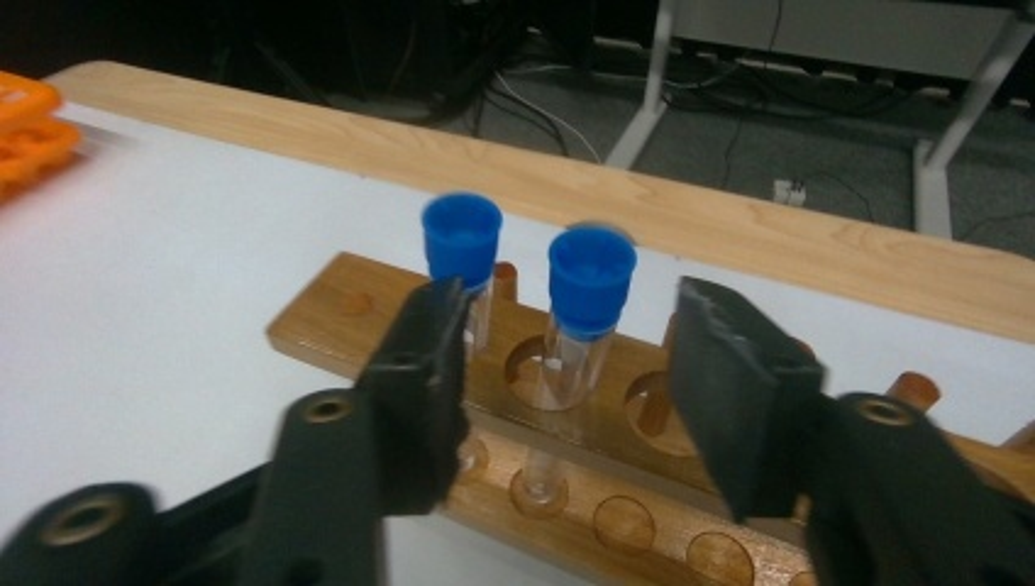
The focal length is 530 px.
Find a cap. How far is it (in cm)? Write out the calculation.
Pixel: (462, 218)
Edge pixels: (462, 194), (462, 279)
Apparent size = 279 - 194 = 85 px
True size ≈ 1.8 cm
Distance = focal length * true size / apparent size = 530 * 1.8 / 85 = 11.2 cm
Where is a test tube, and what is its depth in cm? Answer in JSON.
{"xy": [591, 250], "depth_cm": 10.1}
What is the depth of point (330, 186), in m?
0.331
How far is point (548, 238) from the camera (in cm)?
29.4
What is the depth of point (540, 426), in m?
0.120
